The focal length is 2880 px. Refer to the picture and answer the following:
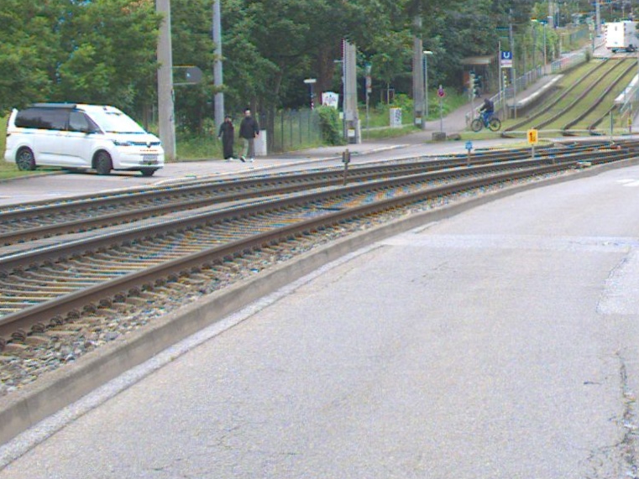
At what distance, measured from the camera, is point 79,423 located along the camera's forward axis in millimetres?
13765

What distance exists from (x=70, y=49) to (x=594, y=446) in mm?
62839

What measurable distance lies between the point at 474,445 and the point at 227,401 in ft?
7.10

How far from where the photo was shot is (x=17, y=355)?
1800cm

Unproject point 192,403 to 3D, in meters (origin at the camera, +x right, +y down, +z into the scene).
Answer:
(-0.65, 0.83, 14.84)

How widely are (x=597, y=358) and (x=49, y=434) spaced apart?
5478mm

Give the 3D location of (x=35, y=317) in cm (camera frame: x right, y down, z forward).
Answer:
(-207, 56, 2114)

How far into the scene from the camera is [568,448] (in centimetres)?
1309

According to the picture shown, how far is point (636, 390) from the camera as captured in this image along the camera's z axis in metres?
15.9

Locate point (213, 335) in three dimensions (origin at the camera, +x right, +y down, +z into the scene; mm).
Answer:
(-681, 619, 18708)

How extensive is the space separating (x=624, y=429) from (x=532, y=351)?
13.8 feet

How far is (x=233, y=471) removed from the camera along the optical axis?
12212 millimetres

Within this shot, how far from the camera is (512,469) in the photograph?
1226 cm

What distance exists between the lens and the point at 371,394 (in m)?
15.4

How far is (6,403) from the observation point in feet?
46.1

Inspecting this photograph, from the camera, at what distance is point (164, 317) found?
64.9ft
